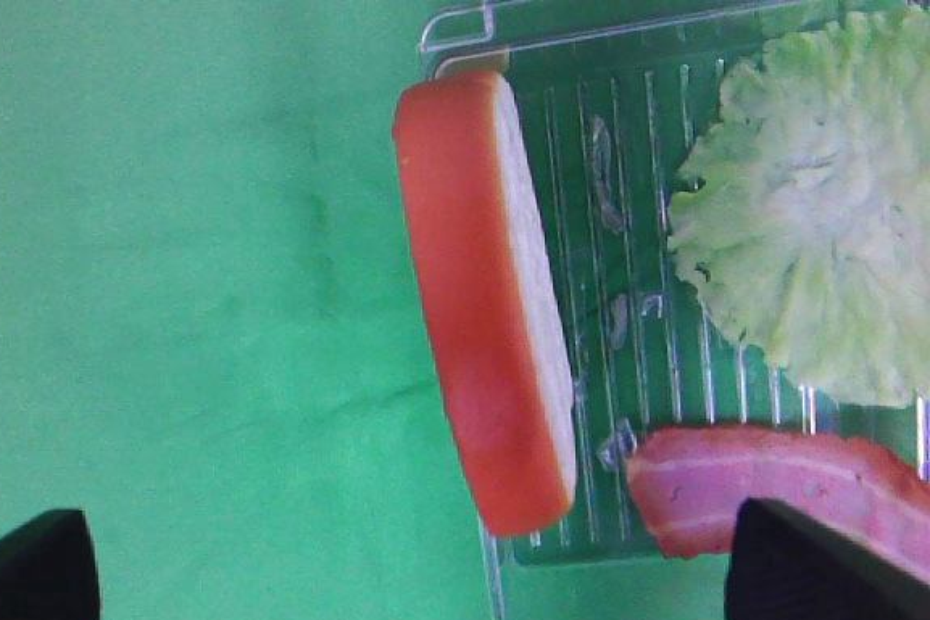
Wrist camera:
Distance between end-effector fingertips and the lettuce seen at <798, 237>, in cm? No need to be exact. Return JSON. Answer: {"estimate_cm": 21}
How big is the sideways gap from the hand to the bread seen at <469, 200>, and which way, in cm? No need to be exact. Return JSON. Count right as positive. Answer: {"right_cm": 1}
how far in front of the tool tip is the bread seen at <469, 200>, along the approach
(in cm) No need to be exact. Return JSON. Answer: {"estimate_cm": 4}
